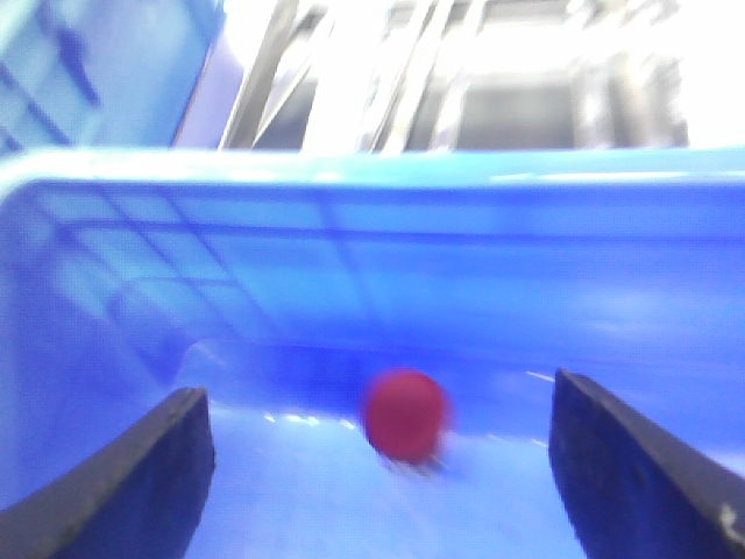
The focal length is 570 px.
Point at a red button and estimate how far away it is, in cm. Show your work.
Pixel: (408, 404)
Edge pixels: (396, 458), (414, 369)
Size in pixels = √((414 - 396)² + (458 - 369)²) = 91 px
Real size ≈ 4.1 cm
Depth = focal length · real size / size in pixels = 570 · 4.1 / 91 = 25.7 cm
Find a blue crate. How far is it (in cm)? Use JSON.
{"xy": [268, 280], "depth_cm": 29.4}
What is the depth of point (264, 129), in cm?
48.5
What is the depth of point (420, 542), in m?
0.307
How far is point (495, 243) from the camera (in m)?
0.236
